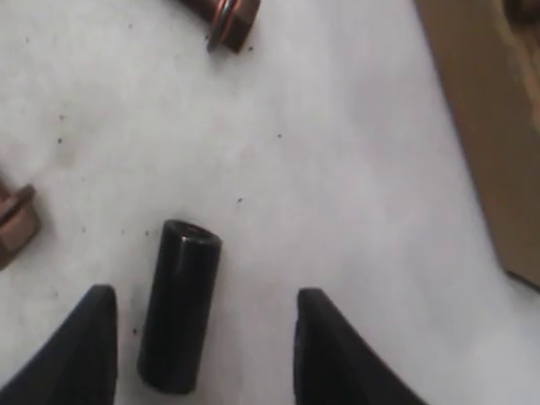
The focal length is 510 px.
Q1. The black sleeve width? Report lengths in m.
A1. 0.016

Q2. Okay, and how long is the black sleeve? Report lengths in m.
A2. 0.044

